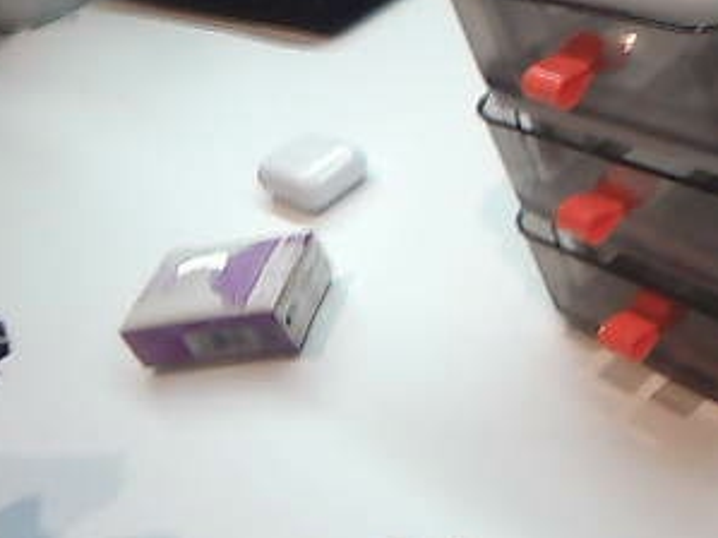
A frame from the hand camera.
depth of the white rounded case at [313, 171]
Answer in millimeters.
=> ~552 millimetres.
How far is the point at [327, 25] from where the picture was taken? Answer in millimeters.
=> ~733 millimetres.
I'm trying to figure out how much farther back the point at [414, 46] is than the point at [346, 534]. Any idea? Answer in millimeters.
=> ~298 millimetres.
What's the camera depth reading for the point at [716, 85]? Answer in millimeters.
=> ~268 millimetres.
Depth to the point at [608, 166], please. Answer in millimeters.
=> ~327 millimetres.
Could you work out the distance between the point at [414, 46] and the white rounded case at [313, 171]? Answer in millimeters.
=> ~165 millimetres.
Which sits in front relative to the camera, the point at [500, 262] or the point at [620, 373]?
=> The point at [620, 373].
